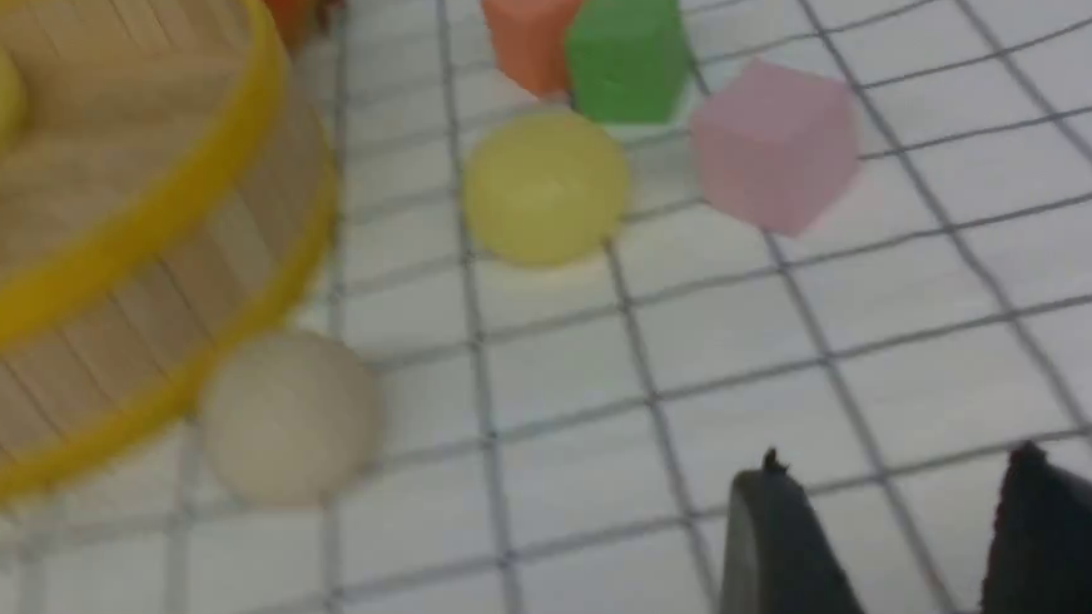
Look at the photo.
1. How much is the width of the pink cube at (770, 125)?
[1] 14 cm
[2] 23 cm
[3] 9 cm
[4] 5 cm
4
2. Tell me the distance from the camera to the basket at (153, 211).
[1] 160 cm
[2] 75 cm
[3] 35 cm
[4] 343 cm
3
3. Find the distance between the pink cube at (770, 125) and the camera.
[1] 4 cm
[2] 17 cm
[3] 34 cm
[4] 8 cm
3
